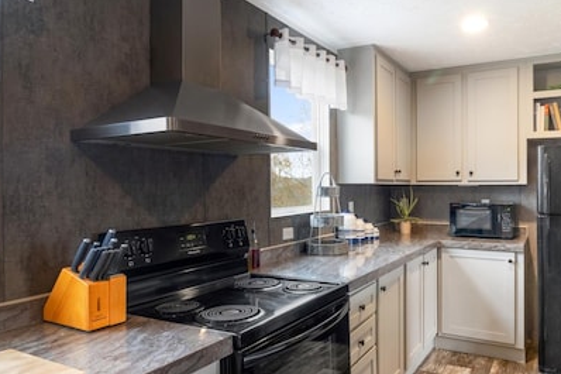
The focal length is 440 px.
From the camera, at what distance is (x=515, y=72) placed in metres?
3.47

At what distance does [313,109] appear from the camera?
3187 mm

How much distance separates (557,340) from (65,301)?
3.02 metres

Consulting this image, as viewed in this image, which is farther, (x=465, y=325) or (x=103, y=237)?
(x=465, y=325)

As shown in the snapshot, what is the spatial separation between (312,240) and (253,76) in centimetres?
107

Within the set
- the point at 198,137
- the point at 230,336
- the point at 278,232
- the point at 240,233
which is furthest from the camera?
the point at 278,232

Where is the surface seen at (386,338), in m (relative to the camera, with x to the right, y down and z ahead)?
(0.60, 0.86, 2.36)

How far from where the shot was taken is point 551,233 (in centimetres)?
285

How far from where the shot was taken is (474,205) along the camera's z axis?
3.41m

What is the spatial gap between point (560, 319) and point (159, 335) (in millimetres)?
2781

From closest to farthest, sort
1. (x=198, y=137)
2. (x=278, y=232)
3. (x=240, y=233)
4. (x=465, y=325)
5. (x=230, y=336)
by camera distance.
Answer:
(x=230, y=336) < (x=198, y=137) < (x=240, y=233) < (x=278, y=232) < (x=465, y=325)

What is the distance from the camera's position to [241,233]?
2171mm

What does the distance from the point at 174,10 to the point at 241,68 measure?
594 millimetres

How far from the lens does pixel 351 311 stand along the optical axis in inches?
77.0

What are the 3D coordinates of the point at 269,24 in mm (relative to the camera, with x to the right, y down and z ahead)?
(-50, -939, 2667)

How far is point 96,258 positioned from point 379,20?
224 cm

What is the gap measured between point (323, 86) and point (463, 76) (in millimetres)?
1529

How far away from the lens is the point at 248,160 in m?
2.42

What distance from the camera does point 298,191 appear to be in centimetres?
294

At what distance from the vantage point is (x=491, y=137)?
3547mm

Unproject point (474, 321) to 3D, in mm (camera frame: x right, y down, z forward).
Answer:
(1510, 1042, 3191)

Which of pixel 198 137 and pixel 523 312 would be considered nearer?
pixel 198 137

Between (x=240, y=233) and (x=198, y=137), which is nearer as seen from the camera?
(x=198, y=137)
